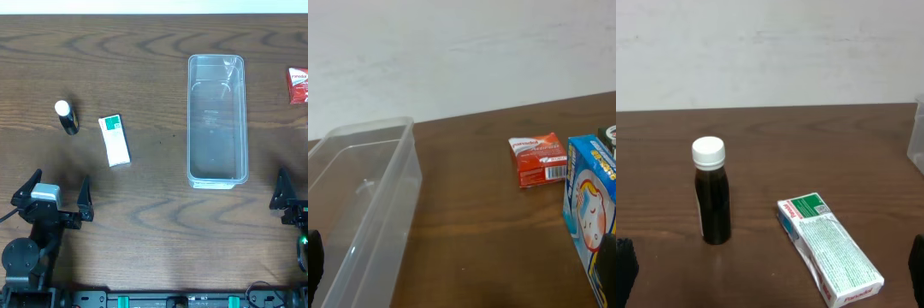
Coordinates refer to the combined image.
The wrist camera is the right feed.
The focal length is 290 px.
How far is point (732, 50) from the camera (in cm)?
55.4
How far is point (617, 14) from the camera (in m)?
0.502
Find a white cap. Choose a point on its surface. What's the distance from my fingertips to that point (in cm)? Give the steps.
Where the fingertips would meet: at (763, 250), depth: about 9.5 cm
White cap: at (708, 152), depth: about 25.5 cm
Ahead = object depth - fingertip depth = 25.5 - 9.5 = 16.0 cm
Right of the fingertips: about -5.0 cm
Down from the fingertips: about -3.1 cm
Total distance = sqrt(ahead^2 + right^2 + down^2) = sqrt(16.0^2 + (-5.0)^2 + (-3.1)^2) = 17.0 cm
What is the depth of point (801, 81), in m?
0.600
